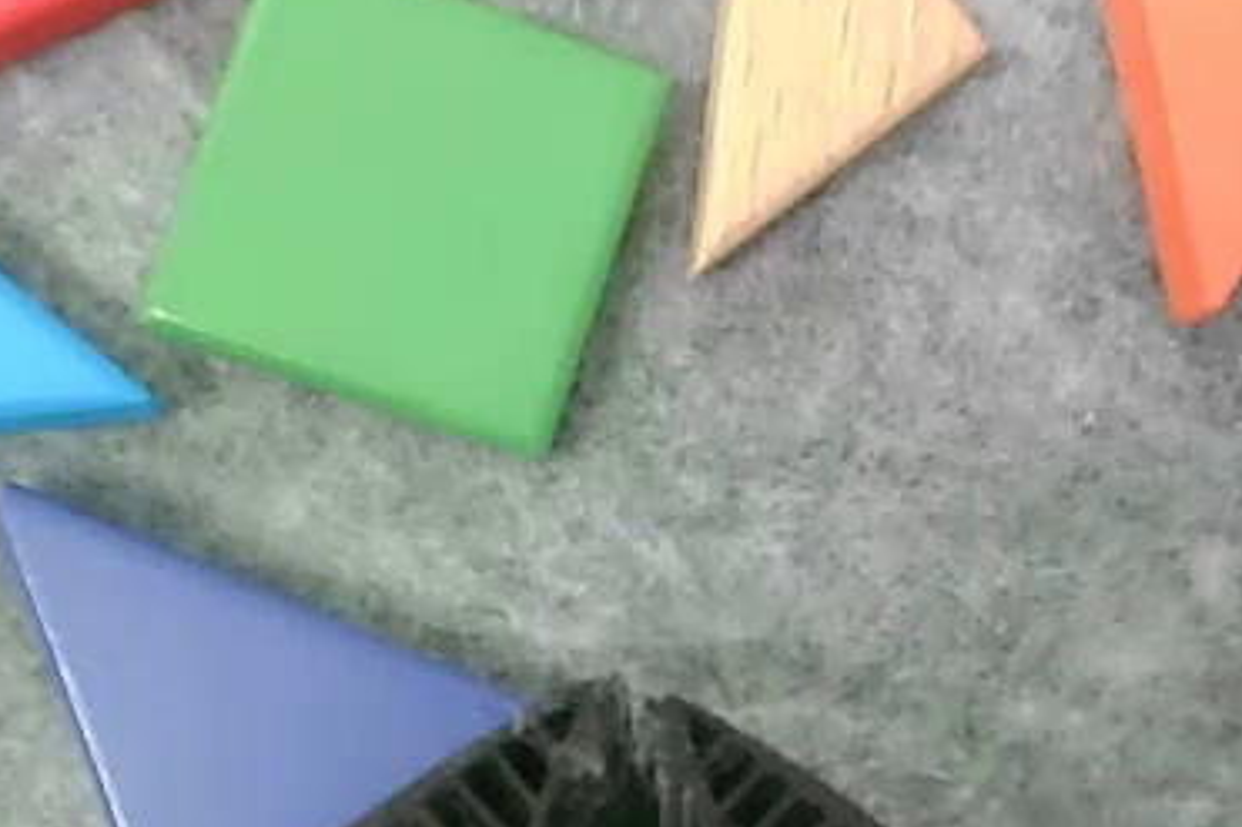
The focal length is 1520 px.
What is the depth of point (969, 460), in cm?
14.4
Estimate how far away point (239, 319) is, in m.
0.125
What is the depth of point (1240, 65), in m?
0.143
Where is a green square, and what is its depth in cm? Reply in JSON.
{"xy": [406, 189], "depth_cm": 12.7}
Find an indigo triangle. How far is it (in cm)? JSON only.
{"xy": [229, 708], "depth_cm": 12.2}
